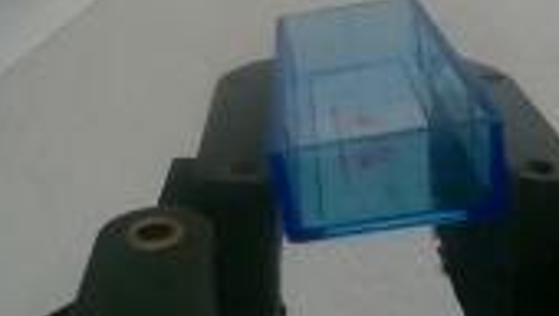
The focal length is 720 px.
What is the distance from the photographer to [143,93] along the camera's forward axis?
0.763 ft

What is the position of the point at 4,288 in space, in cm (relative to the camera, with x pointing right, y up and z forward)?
(-7.7, -3.6, 20.7)

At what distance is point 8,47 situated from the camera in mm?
252

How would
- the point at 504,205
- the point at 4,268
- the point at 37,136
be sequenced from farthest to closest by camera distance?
the point at 37,136 > the point at 4,268 > the point at 504,205

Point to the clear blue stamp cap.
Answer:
[383, 120]

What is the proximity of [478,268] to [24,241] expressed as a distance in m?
0.161

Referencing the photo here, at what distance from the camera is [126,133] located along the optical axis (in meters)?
0.226

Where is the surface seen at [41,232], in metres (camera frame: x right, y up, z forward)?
(-0.069, -0.021, 0.214)

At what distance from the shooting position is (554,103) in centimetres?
20.6

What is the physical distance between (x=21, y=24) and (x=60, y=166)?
6.6cm

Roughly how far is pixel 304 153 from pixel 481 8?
0.169 meters

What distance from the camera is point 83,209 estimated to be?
0.215 meters

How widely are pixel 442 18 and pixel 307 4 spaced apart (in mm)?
45

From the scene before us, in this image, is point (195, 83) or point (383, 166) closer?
point (383, 166)

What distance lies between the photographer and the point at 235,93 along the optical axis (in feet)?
0.329

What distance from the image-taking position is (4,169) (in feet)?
0.744

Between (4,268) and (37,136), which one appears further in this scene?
(37,136)

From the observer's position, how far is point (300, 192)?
78mm
